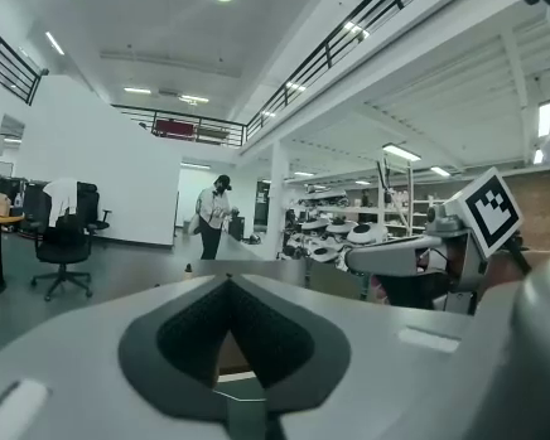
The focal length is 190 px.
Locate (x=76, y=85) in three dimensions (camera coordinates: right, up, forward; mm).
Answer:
(-3973, 2675, 1899)

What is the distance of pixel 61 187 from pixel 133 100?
780.3cm

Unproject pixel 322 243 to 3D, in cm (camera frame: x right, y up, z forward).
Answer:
(56.0, -28.7, 233.0)

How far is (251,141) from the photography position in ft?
14.44

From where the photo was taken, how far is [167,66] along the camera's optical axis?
4.50 metres

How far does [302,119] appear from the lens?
261.8 cm

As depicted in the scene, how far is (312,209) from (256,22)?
15.912 ft

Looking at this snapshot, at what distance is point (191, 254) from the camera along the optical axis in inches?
136.95

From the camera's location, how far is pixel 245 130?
5.61 metres

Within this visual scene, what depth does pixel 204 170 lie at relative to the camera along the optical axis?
5.79 meters

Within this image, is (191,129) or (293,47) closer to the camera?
(293,47)

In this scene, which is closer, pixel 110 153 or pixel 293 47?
pixel 110 153

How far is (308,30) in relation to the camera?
3149mm

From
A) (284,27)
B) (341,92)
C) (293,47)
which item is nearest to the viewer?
(341,92)

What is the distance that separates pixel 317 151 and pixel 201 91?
5797 millimetres

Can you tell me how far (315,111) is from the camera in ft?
7.63

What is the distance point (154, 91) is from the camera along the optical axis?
18.089 feet

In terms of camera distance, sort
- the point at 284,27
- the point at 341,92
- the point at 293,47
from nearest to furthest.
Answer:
the point at 341,92 < the point at 284,27 < the point at 293,47

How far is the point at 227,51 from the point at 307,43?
2.49m

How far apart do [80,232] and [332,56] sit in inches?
155.44

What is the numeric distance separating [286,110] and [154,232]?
11.085 ft

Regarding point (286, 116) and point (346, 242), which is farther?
point (286, 116)

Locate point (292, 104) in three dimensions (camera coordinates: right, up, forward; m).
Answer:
(0.333, 1.763, 2.641)
